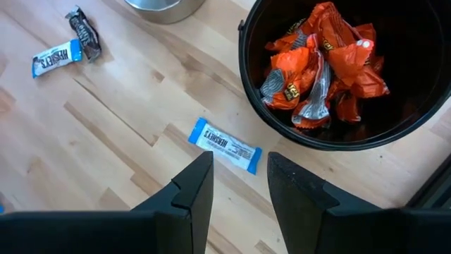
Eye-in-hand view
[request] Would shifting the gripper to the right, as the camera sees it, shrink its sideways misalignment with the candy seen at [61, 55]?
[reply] no
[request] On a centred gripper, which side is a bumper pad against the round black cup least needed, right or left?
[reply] left
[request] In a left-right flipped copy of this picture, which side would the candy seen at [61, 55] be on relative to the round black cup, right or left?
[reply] right
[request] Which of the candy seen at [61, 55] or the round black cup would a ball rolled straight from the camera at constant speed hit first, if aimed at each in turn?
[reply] the round black cup
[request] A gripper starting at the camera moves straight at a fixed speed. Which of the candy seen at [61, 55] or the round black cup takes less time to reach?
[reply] the round black cup
